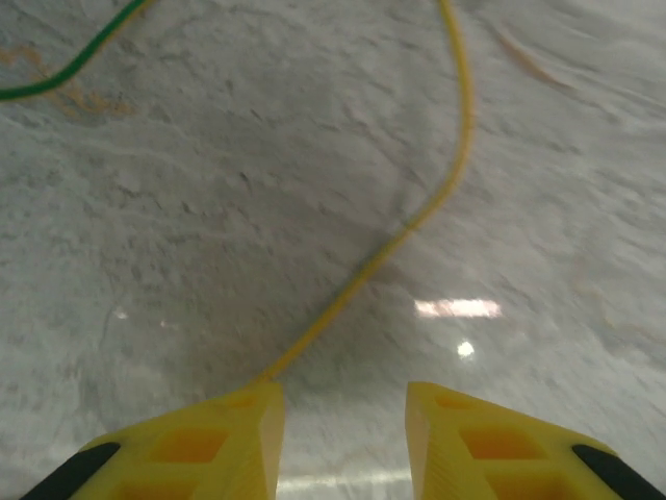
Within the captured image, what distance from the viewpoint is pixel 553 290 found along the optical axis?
10.6 cm

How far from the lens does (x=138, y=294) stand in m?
0.09

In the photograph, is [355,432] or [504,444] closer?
[504,444]

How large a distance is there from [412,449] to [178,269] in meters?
0.06

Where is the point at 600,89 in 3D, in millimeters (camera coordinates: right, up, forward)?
(60, 37, 93)

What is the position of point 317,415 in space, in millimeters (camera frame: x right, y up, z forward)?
(-5, -43, 106)

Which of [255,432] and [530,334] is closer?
[255,432]

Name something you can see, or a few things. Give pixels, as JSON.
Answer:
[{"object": "yellow cable", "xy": [416, 219]}, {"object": "green cable", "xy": [73, 68]}]

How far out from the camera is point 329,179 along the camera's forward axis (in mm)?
89

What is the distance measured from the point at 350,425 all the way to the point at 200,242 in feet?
0.20

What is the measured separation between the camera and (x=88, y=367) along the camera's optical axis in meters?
0.09

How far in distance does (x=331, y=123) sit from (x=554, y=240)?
0.06m

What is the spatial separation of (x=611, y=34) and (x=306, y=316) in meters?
0.09

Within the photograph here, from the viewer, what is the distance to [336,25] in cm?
8.1

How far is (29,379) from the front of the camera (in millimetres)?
92

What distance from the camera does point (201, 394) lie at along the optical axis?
0.10 metres

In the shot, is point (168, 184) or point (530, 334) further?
point (530, 334)

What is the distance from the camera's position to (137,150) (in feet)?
0.27
